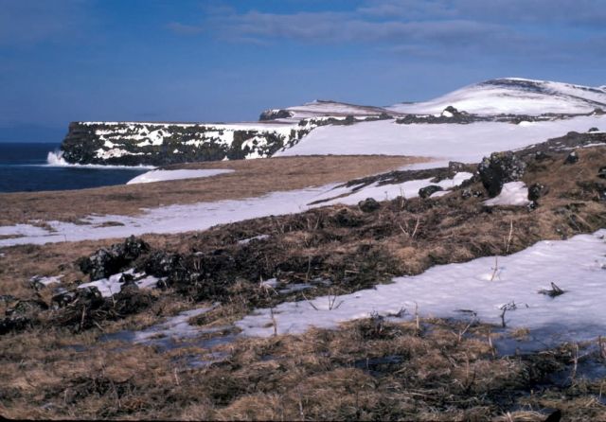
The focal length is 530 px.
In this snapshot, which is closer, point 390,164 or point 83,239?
point 83,239

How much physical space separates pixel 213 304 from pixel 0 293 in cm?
637

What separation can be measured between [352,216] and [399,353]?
9.26 meters

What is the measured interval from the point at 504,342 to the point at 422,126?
57.6m

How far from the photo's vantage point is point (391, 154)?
49.7 meters

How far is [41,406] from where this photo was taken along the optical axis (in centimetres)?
527

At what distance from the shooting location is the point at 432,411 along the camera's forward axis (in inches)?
189

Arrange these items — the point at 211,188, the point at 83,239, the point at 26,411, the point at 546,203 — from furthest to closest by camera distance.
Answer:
the point at 211,188 → the point at 83,239 → the point at 546,203 → the point at 26,411

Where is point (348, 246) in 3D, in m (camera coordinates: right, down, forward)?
(1.02, 0.79, 11.80)

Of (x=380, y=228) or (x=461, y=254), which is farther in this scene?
(x=380, y=228)

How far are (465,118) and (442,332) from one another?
6129 cm

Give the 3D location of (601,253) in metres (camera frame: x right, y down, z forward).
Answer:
(5.82, 0.82, 10.33)

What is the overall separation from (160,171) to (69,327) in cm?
4564

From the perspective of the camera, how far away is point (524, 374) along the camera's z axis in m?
5.54

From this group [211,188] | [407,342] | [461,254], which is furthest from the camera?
[211,188]

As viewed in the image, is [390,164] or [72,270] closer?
[72,270]

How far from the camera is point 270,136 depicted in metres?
79.9

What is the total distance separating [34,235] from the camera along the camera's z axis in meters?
22.5

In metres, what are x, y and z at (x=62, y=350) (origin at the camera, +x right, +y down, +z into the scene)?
(-3.32, 1.93, 7.33)

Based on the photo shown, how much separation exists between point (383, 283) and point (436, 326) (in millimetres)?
2419

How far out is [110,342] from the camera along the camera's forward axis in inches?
298

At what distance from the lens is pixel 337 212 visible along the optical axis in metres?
15.8

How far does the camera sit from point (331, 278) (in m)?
9.99
